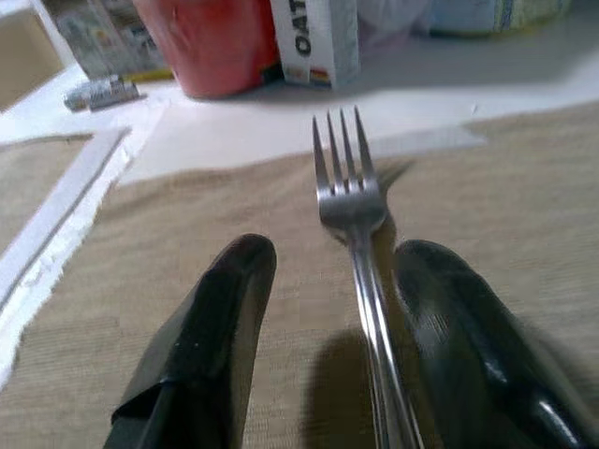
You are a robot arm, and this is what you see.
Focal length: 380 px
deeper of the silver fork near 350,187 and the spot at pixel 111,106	the spot at pixel 111,106
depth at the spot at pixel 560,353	9.2 cm
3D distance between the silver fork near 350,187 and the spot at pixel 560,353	8.9 cm
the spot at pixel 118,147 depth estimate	24.9 cm
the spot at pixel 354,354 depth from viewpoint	10.3 cm
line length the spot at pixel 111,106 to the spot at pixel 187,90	8.2 cm
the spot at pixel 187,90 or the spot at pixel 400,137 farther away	the spot at pixel 187,90
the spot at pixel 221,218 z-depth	16.2 cm
